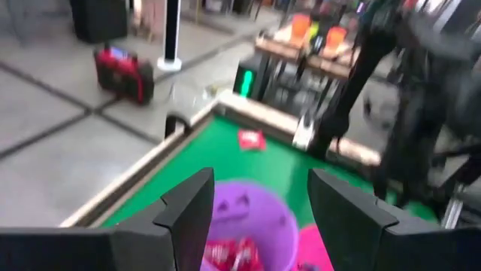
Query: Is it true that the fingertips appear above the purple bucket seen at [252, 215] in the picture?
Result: yes
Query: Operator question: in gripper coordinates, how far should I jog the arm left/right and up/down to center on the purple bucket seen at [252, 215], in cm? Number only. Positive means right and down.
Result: [1.0, 25.2]
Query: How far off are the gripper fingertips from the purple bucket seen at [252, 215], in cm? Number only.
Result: 39.4
